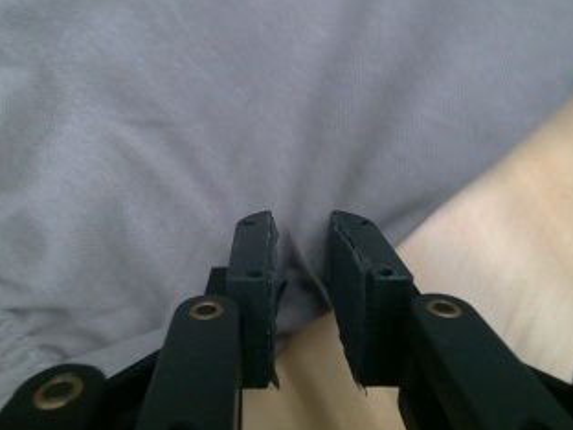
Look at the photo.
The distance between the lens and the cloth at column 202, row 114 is 128 millimetres.
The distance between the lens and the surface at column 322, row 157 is 126 millimetres.
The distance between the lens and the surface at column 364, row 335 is 77 millimetres.
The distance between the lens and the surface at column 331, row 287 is 104 millimetres.
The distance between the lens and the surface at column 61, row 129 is 121 millimetres.
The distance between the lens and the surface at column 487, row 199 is 138 millimetres.
